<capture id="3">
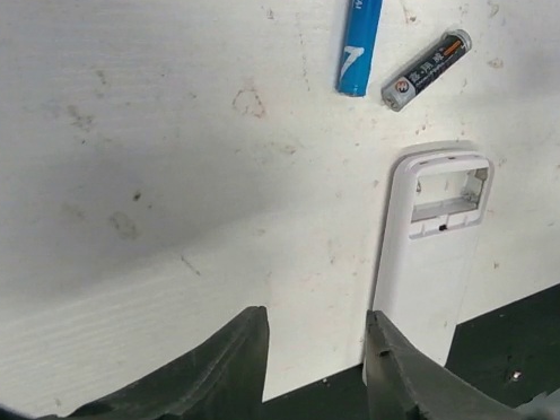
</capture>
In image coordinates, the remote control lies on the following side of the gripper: right.
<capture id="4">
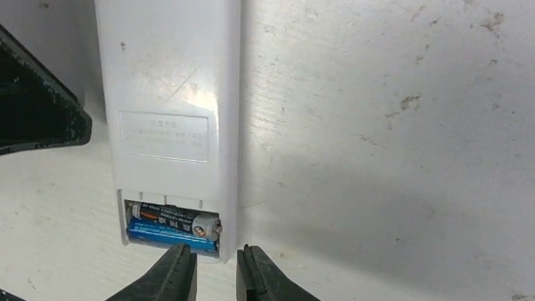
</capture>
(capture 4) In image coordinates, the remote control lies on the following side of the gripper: left.
